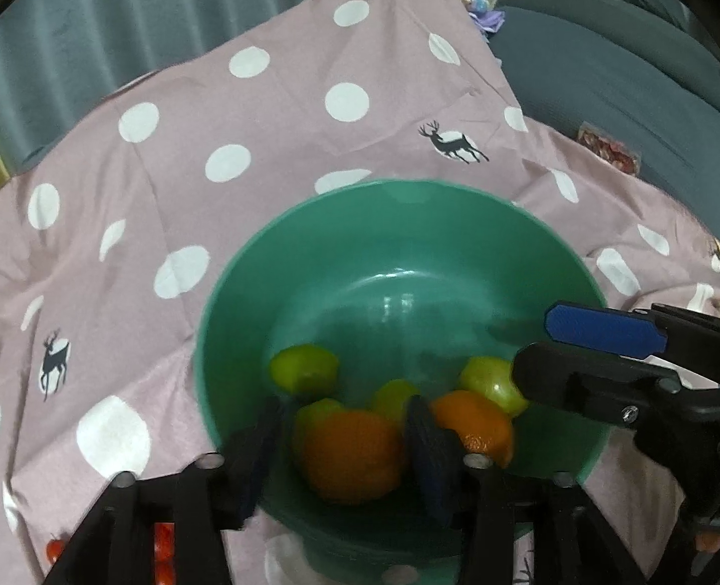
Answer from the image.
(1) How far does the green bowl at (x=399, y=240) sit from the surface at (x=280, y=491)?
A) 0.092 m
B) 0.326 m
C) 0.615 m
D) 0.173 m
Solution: D) 0.173 m
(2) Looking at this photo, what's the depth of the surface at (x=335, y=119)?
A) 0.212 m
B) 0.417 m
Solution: B) 0.417 m
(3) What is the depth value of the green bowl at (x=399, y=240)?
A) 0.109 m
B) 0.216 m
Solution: B) 0.216 m
